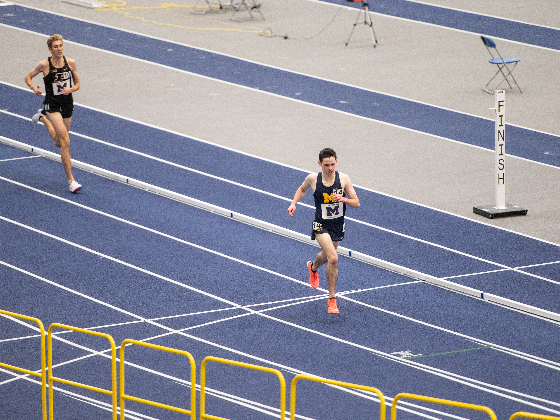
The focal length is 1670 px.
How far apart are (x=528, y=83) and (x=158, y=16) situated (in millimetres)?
15179

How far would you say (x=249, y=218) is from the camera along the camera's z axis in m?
24.2

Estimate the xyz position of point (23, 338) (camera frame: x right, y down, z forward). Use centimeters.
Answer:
(-267, 134, 1738)

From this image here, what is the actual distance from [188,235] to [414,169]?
6368 millimetres

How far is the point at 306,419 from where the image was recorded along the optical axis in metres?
14.3

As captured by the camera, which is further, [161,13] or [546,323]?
[161,13]

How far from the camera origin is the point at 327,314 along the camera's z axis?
1872 centimetres

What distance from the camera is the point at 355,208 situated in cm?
1805

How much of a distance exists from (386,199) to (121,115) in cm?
903

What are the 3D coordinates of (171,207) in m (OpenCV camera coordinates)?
(-1.63, -0.04, 25.15)

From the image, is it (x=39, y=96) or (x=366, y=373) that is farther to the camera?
(x=39, y=96)

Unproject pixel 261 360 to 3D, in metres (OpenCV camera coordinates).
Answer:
(-0.19, 1.48, 16.47)

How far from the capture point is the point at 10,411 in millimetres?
14490

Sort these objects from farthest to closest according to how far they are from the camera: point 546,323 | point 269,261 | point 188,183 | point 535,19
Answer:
1. point 535,19
2. point 188,183
3. point 269,261
4. point 546,323

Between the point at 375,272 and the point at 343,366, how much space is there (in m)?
4.92

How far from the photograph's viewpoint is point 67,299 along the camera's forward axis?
19.1 metres

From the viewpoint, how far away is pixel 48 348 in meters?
13.2

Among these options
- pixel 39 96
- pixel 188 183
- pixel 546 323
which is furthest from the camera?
pixel 39 96

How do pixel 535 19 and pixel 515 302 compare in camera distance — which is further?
pixel 535 19

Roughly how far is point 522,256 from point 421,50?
21337 millimetres

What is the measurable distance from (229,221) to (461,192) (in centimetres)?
419

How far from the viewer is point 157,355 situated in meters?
16.8

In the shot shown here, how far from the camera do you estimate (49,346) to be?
515 inches
